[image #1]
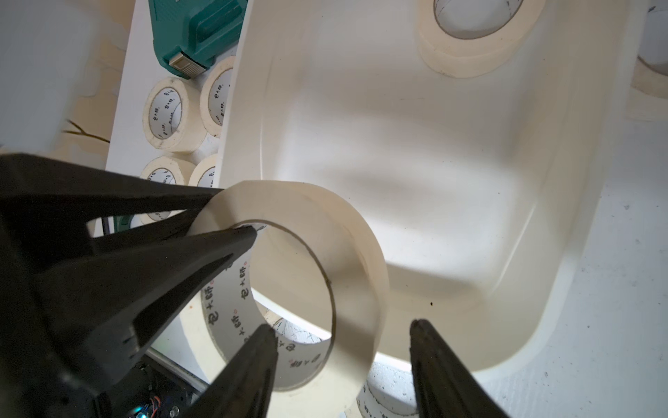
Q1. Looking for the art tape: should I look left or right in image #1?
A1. Left.

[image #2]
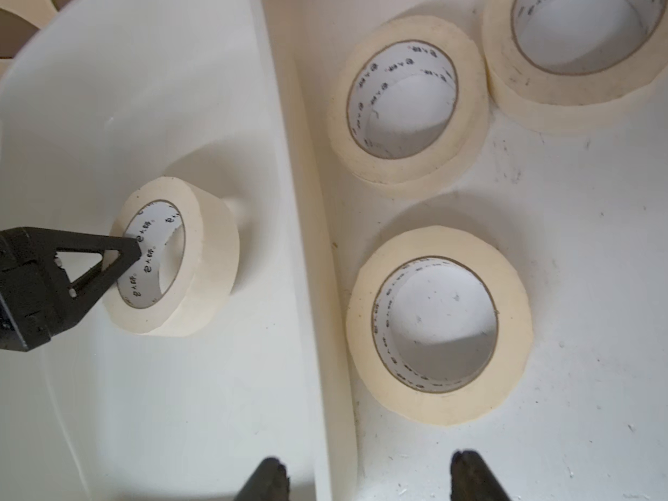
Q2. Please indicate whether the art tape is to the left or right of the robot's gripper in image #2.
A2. Right.

